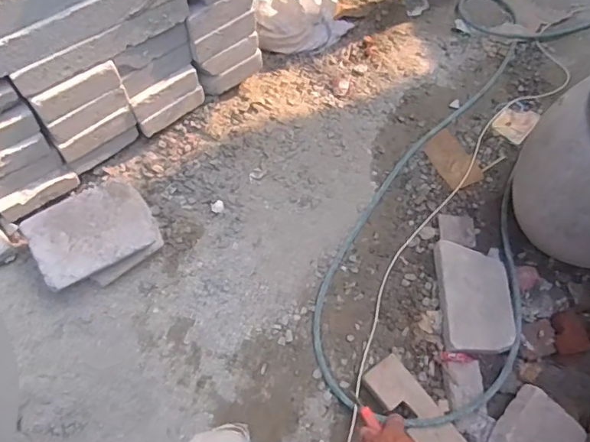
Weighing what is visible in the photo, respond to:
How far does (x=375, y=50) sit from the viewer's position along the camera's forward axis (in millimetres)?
2079

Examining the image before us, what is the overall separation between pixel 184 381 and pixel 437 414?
2.364ft

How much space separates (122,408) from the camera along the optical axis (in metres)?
1.266

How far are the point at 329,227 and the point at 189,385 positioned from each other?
0.649 metres

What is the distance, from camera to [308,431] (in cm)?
133.8

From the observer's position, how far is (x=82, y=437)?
121.8 centimetres

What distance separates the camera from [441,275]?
152.7cm

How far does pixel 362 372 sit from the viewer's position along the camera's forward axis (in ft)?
4.575

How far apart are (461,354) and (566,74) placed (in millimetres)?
1445

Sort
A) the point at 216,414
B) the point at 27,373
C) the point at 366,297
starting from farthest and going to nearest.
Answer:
the point at 366,297 > the point at 216,414 > the point at 27,373

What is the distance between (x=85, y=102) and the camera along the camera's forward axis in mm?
1143

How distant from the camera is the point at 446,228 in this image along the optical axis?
1648 mm

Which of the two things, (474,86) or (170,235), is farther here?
(474,86)

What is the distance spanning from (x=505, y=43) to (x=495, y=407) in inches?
67.00

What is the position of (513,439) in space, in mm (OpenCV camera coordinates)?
(587, 588, 1292)

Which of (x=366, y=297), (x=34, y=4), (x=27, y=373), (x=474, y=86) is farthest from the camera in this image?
(x=474, y=86)

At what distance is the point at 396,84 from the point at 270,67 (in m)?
0.534

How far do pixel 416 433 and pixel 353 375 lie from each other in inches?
8.90

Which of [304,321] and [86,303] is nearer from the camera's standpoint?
[86,303]

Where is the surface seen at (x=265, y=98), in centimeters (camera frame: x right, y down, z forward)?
(-10.1, -41.7, 162.0)

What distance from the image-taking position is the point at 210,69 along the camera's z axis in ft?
4.446

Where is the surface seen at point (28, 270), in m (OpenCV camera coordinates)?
(-0.724, 0.134, 1.295)
